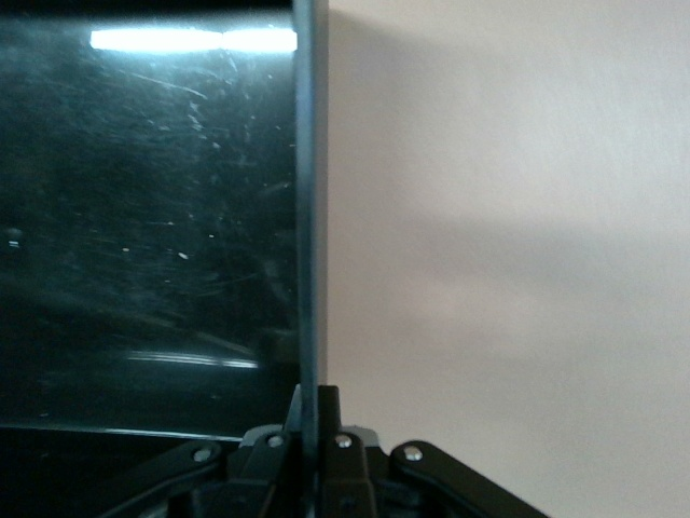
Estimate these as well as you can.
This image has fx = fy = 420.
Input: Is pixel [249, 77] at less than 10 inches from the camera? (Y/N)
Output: Y
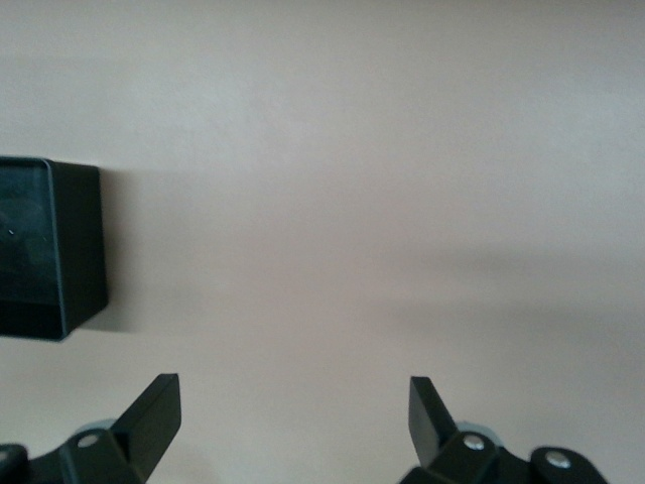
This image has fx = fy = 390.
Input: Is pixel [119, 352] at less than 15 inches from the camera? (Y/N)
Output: N
